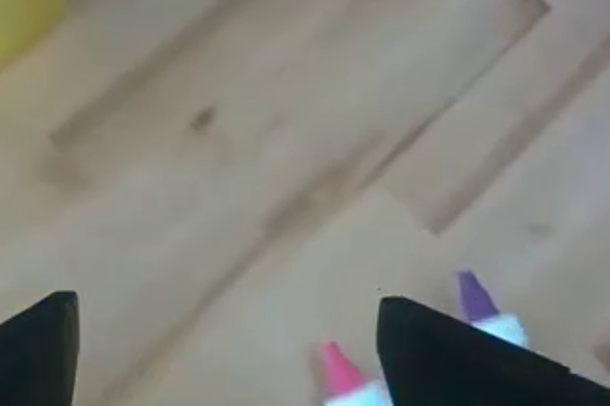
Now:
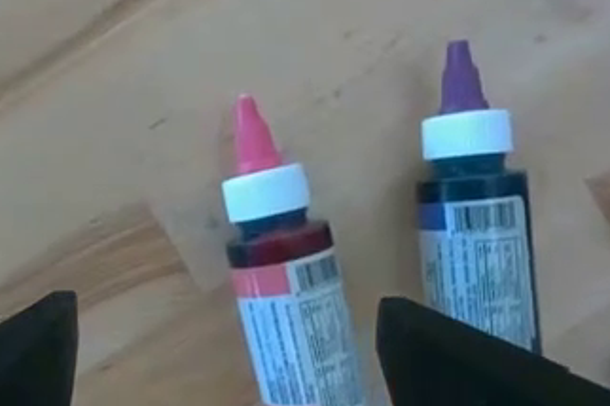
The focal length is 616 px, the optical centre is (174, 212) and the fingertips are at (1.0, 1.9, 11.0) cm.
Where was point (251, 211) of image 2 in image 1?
out of view
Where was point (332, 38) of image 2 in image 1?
[368, 292]
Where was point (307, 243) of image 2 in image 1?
out of view
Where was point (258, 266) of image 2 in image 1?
out of view
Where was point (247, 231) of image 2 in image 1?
out of view
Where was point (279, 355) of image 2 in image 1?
out of view
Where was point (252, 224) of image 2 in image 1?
out of view
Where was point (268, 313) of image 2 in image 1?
out of view
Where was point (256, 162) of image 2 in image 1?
[348, 387]
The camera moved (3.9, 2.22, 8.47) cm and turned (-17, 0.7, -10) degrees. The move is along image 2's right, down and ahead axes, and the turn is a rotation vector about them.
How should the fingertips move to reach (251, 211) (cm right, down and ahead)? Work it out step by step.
Match in image 1: out of view, so can't triangulate
Estimated depth ≈ 19.1 cm
Right of the camera = (x − centre x) × depth / focal length = (251 − 174) × 19.1 / 616 = 2.4 cm
Down from the camera = (y − centre y) × depth / focal length = (211 − 212) × 19.1 / 616 = 0.0 cm
Offset = (right, down, depth) − fingertips = (2.4, 0.0, 19.1) − (1.0, 1.9, 11.0) = (1.4, -1.9, 8.1) cm
Would the fingertips close on that exact spot? no
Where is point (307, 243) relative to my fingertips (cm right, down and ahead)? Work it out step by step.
Match in image 1: out of view, so can't triangulate
Estimated depth ≈ 18.9 cm
Right of the camera = (x − centre x) × depth / focal length = (307 − 174) × 18.9 / 616 = 4.1 cm
Down from the camera = (y − centre y) × depth / focal length = (243 − 212) × 18.9 / 616 = 1.0 cm
Offset = (right, down, depth) − fingertips = (4.1, 1.0, 18.9) − (1.0, 1.9, 11.0) = (3.1, -0.9, 7.9) cm
Would the fingertips close on that exact spot? no
